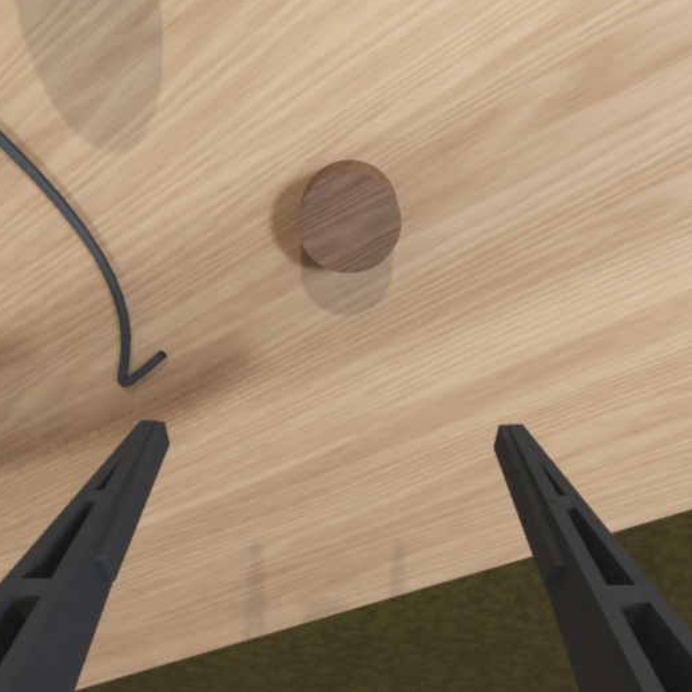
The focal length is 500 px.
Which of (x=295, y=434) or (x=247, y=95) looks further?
(x=295, y=434)

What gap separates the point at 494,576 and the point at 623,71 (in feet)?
6.42

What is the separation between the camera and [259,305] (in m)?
0.27

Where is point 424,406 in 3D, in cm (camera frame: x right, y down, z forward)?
(4.9, 3.8, 31.3)

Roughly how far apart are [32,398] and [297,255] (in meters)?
0.20

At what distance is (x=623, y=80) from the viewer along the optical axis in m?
0.21

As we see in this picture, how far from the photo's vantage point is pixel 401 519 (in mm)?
375

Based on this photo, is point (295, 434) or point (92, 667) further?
point (92, 667)

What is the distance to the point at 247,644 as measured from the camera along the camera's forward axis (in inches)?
85.32

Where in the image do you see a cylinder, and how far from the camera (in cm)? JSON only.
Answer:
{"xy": [349, 217], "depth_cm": 22.3}

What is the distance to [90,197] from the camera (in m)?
0.24

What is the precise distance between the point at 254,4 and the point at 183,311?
0.15 m

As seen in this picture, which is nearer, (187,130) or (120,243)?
(187,130)

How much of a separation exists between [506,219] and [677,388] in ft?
0.53

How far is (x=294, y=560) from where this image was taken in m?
0.41

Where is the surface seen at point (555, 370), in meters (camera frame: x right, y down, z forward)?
(0.124, 0.015, 0.297)

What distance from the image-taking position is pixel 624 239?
0.25 meters

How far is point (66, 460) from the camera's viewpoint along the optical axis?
0.34 meters
